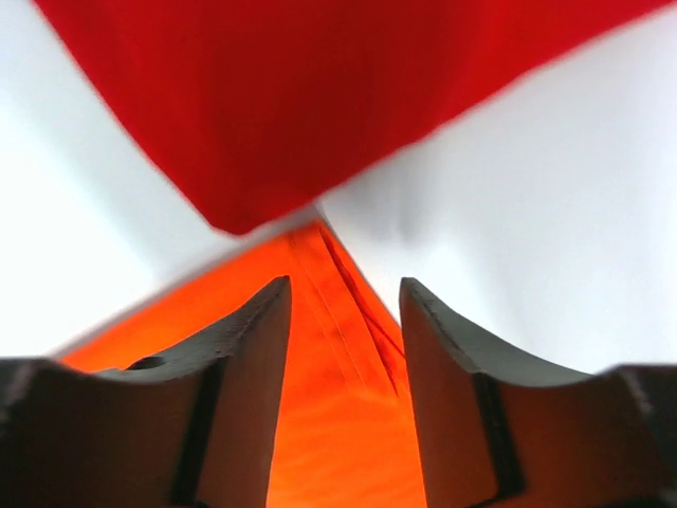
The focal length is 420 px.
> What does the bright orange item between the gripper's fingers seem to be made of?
It seems to be made of fabric.
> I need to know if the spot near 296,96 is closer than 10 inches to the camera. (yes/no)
Yes
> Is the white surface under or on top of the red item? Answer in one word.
Under
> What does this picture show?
A gripper's two dark fingers are over an orange cloth with a stitched hem, with a red cloth nearby on a white surface.
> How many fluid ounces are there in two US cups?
16 fluid ounces
